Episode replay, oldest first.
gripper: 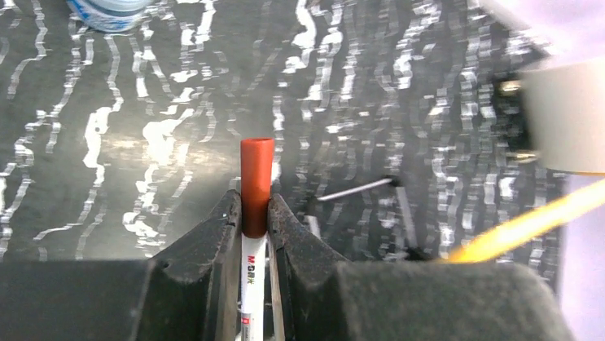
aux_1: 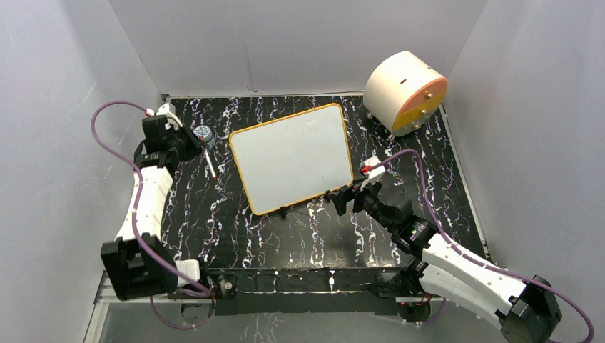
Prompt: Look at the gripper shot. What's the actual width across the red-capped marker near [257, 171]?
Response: 1.1 cm.

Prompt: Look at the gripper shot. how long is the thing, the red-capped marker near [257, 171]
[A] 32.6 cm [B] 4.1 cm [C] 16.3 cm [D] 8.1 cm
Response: [B]

